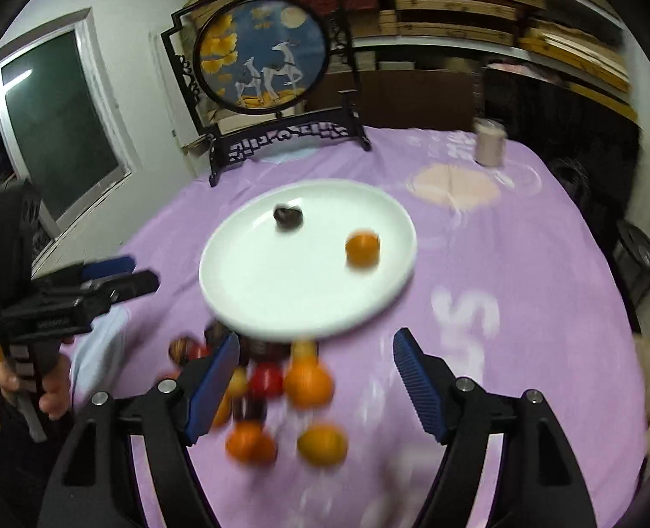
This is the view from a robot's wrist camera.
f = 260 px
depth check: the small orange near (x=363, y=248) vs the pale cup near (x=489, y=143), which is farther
The pale cup.
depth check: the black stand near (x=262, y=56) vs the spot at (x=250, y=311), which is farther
The black stand near (x=262, y=56).
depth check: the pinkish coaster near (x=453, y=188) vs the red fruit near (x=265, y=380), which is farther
The pinkish coaster.
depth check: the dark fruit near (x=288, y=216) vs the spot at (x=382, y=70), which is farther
The spot at (x=382, y=70).
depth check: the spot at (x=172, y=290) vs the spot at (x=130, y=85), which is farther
The spot at (x=130, y=85).
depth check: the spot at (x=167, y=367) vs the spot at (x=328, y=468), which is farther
The spot at (x=167, y=367).
